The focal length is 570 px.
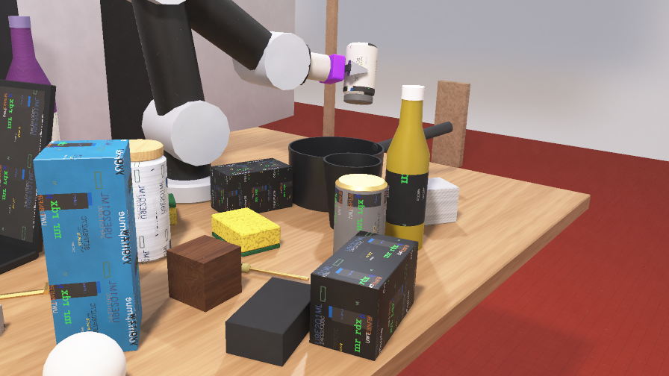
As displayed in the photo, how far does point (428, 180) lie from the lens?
0.949m

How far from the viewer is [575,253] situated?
265.3 centimetres

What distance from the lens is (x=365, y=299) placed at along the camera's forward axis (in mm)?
543

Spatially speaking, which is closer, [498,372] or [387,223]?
[387,223]

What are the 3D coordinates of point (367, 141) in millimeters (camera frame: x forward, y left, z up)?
(1069, -62, 87)

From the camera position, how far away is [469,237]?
87.6 cm

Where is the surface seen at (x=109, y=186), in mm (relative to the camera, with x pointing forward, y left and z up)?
(509, 200, 1)

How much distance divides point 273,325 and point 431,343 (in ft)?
0.637

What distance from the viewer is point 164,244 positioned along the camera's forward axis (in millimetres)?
758

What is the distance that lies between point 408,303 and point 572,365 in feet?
4.551

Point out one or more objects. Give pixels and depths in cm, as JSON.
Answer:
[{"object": "box", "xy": [270, 322], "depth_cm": 55.1}, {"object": "sponge", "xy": [246, 230], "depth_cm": 78.3}, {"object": "bottle", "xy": [408, 171], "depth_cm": 77.8}, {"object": "block", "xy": [204, 272], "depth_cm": 62.3}]

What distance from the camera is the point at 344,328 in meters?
0.562

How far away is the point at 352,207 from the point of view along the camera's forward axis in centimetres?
70.0

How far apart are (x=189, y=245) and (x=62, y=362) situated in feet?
0.758

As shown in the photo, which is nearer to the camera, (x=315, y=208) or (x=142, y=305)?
(x=142, y=305)

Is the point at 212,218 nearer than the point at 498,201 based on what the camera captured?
Yes

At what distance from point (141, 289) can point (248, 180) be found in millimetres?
288

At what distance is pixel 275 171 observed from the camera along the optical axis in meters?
0.947
